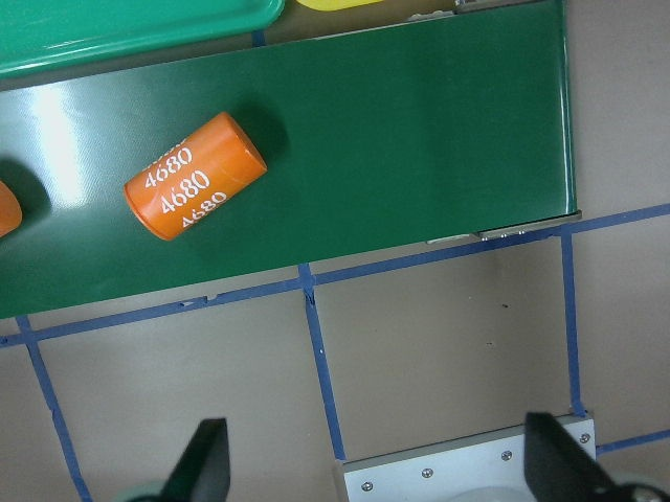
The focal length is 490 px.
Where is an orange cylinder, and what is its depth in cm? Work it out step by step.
Pixel: (217, 161)
Endpoints: (138, 219), (249, 138)
Span in the image = sqrt((249 - 138)^2 + (219 - 138)^2) = 137 px
Actual span: about 8.7 cm
Depth = focal length * actual span / span in the image = 490 * 8.7 / 137 = 31.1 cm
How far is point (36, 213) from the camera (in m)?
0.331
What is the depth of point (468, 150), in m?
0.341
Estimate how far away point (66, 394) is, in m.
0.432
